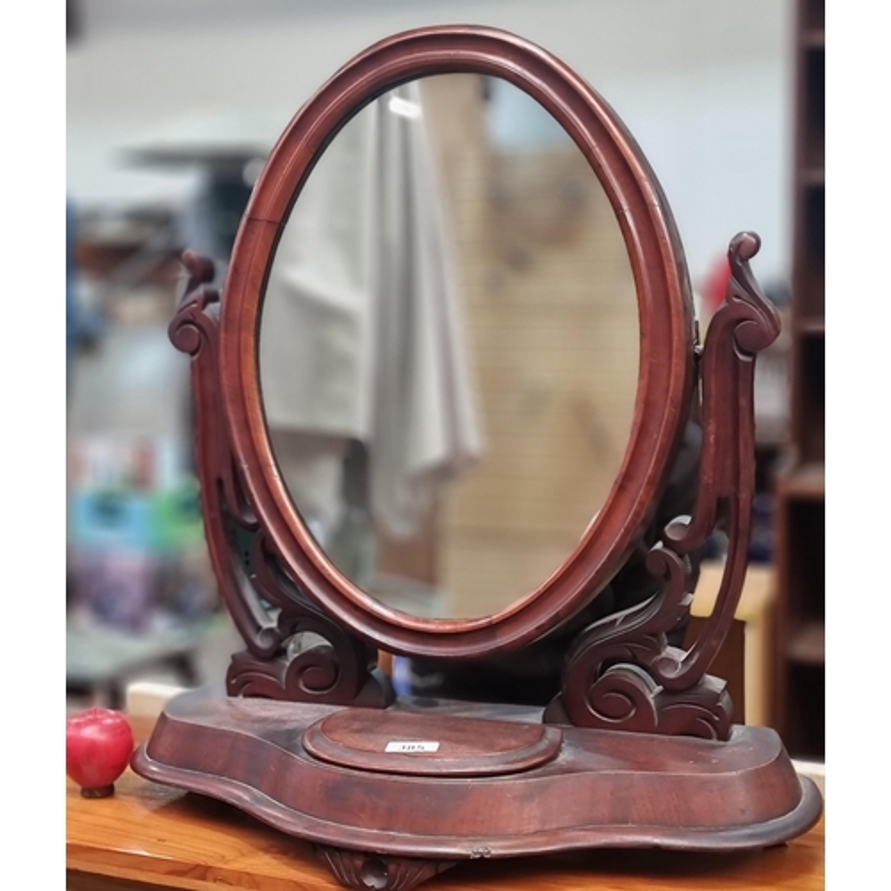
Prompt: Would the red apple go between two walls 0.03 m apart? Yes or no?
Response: no

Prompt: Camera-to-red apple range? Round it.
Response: 1.6 m

